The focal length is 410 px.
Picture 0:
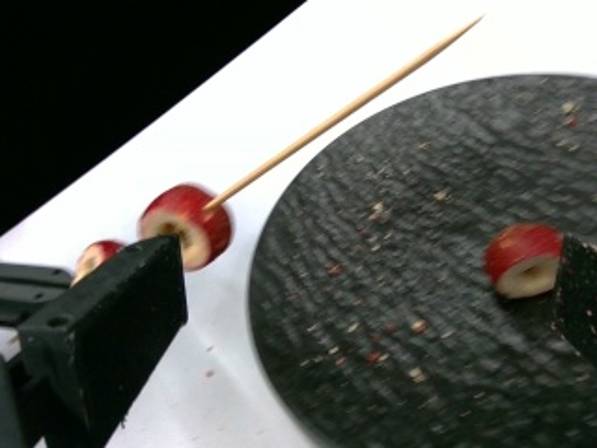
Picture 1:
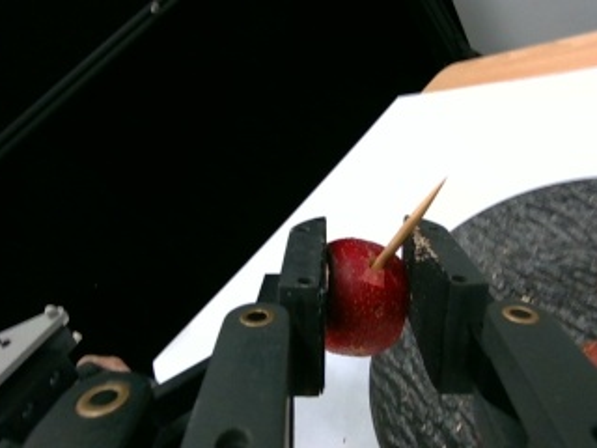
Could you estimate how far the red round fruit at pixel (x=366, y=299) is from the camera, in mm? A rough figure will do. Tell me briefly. It's roughly 90 mm from the lens.
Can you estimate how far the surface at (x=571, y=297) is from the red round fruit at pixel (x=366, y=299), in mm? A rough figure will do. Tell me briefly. About 172 mm apart.
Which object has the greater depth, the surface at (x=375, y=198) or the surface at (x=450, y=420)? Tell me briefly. That's the surface at (x=375, y=198).
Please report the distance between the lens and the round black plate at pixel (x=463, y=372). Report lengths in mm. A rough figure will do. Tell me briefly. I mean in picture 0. Looks like 138 mm.
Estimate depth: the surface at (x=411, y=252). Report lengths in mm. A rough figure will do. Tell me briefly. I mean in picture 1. Depth: 97 mm.
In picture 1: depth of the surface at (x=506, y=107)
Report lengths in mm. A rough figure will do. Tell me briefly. The surface at (x=506, y=107) sits about 384 mm away.
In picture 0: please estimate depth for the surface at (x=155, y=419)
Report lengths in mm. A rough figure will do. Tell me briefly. I'd estimate 207 mm.
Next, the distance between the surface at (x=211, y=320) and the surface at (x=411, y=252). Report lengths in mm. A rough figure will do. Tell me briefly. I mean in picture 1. ~447 mm
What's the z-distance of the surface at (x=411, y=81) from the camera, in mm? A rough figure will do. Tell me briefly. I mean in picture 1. Maybe 1239 mm.
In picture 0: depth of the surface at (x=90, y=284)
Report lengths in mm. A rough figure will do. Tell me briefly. It's roughly 74 mm from the lens.
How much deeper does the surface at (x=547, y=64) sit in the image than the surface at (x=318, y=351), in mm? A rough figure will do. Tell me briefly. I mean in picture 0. It's 71 mm farther away.
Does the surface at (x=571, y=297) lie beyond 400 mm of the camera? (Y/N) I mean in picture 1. N.
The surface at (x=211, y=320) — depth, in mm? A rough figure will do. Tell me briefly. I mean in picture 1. I'd say 509 mm.
